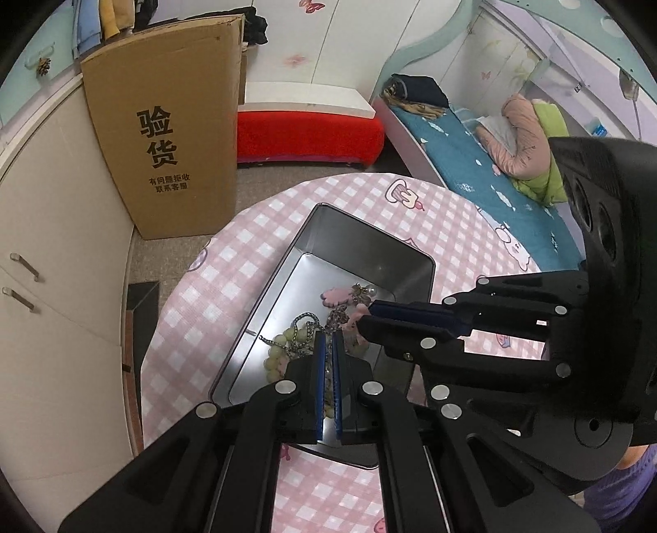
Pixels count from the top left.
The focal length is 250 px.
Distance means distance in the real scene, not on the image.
Quick check: how far is the spot at pixel x=296, y=352 from the spot at pixel x=449, y=401? -> Roughly 12.8 centimetres.
Which of the spot at pixel x=184, y=82 and the spot at pixel x=296, y=352 is at the front, depth-wise? -> The spot at pixel x=296, y=352 is nearer.
Ranking the spot at pixel x=434, y=136 and the spot at pixel x=364, y=275 by distance from the camera, which comes out farther? -> It would be the spot at pixel x=434, y=136.
